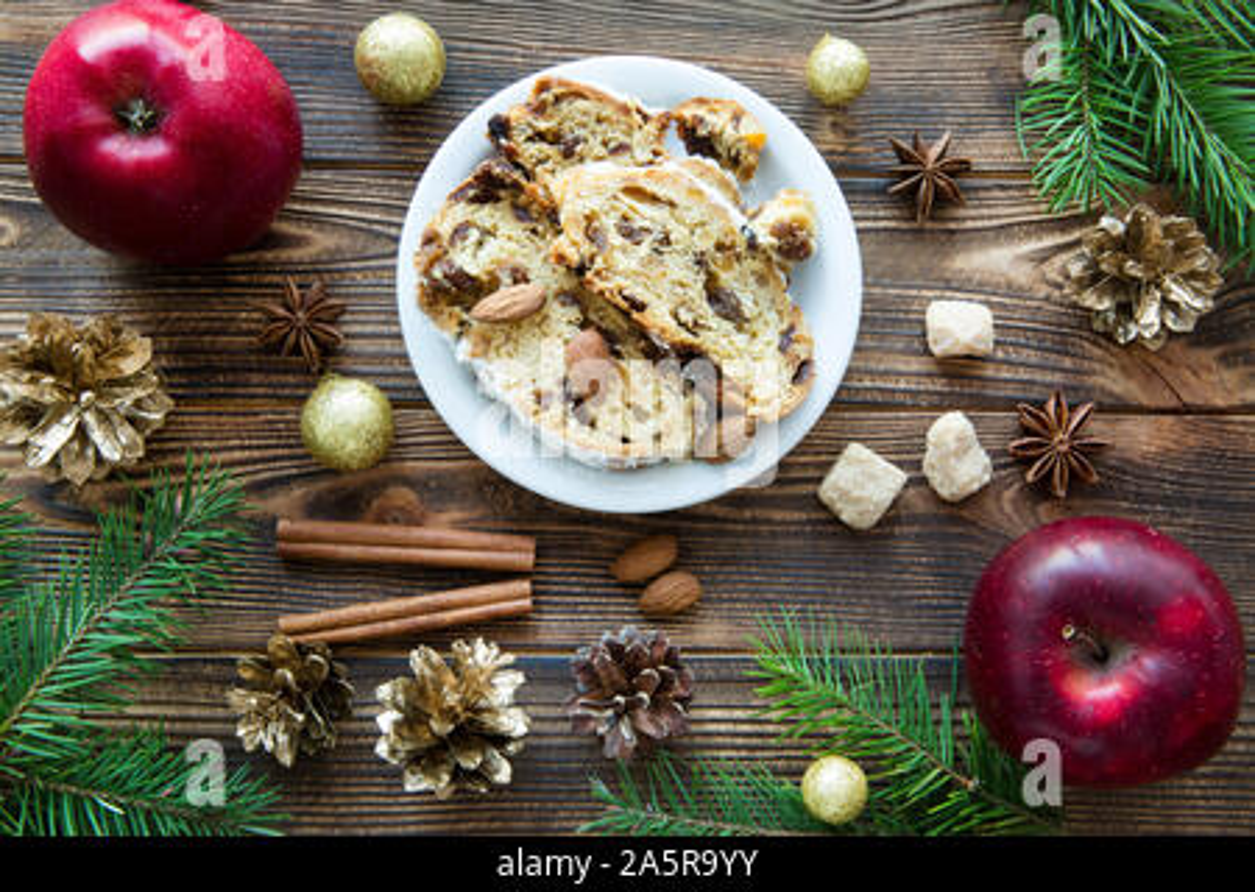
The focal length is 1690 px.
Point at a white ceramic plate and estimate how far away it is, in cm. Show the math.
Pixel: (810, 291)
Opposite edges: (458, 436), (821, 163)
Apparent size = sqrt((821 - 458)^2 + (436 - 163)^2) = 454 px
Physical size ≈ 13.6 cm
Distance = focal length * physical size / apparent size = 1690 * 13.6 / 454 = 50.6 cm
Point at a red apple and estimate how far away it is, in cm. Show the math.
Pixel: (1105, 650)
Opposite edges: (977, 583), (1234, 720)
Apparent size = sqrt((1234 - 977)^2 + (720 - 583)^2) = 291 px
Physical size ≈ 8.3 cm
Distance = focal length * physical size / apparent size = 1690 * 8.3 / 291 = 48.2 cm
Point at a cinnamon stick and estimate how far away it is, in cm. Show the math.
Pixel: (408, 606)
Opposite edges: (280, 628), (531, 586)
Apparent size = sqrt((531 - 280)^2 + (628 - 586)^2) = 254 px
Physical size ≈ 7.9 cm
Distance = focal length * physical size / apparent size = 1690 * 7.9 / 254 = 52.6 cm
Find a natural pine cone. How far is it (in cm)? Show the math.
Pixel: (1144, 277)
Opposite edges: (1069, 280), (1220, 274)
Apparent size = sqrt((1220 - 1069)^2 + (280 - 274)^2) = 151 px
Physical size ≈ 4.7 cm
Distance = focal length * physical size / apparent size = 1690 * 4.7 / 151 = 52.6 cm
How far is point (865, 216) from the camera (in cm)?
53.9
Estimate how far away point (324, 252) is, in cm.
53.3
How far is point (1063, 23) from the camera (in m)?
0.533
